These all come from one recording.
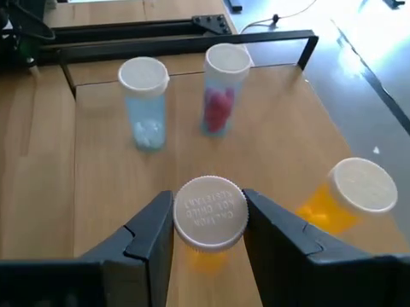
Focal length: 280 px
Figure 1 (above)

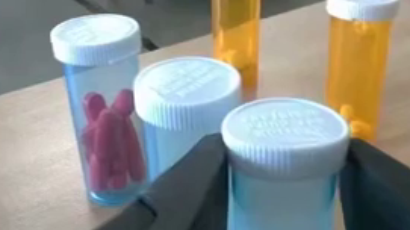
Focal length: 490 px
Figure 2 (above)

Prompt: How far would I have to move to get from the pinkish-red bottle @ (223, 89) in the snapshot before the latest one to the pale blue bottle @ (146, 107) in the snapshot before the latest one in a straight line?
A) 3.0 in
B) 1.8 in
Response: B

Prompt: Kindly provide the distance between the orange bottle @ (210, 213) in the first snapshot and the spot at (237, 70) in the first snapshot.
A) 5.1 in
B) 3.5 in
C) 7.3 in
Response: B

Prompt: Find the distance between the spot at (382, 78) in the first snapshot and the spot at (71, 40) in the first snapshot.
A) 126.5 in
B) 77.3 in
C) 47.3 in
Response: B

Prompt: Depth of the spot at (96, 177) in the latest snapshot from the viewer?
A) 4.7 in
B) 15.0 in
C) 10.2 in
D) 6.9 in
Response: D

